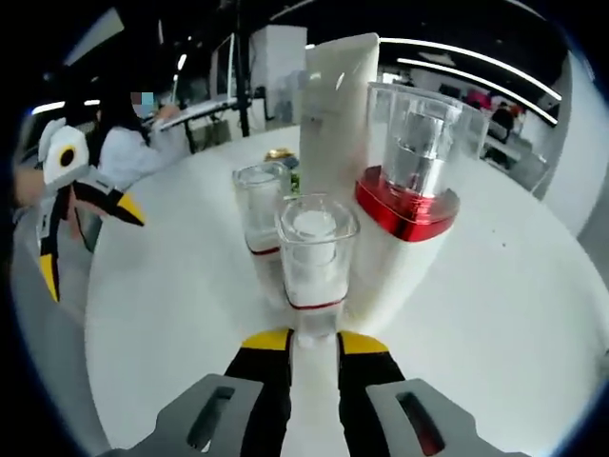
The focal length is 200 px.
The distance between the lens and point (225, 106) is 49.2 cm.
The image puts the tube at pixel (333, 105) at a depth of 7.2 cm.
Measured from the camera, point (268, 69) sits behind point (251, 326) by 282.9 cm.
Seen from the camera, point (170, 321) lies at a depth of 14.7 cm.
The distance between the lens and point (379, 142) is 7.0 cm.
